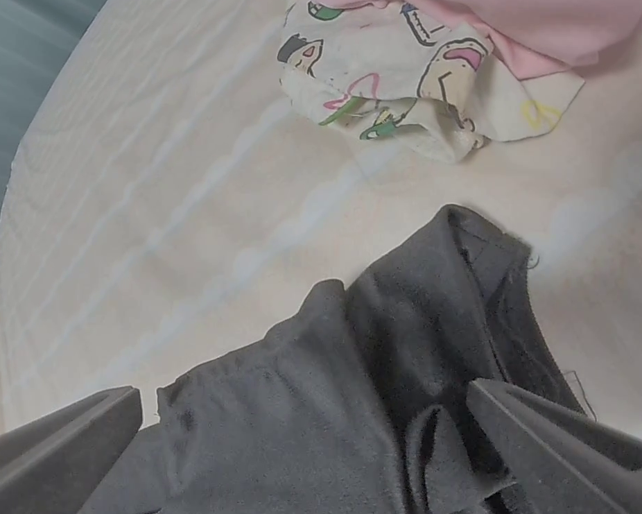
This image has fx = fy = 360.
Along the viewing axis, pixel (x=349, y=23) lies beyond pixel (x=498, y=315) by 3 cm.
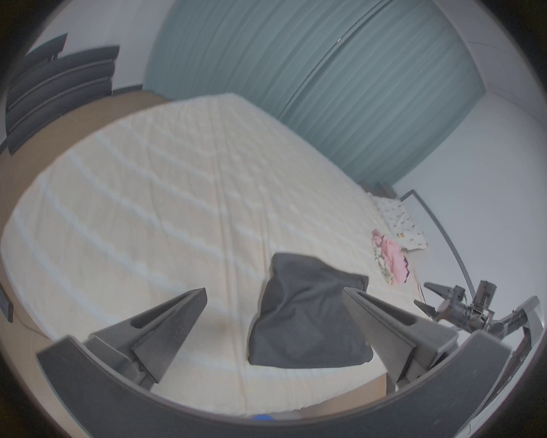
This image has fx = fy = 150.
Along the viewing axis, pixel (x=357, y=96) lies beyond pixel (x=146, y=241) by 86 cm.
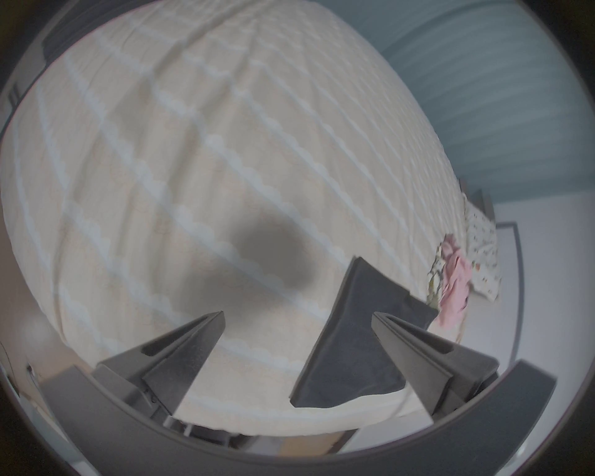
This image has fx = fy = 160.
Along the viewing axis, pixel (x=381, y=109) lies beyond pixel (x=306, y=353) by 15 cm.
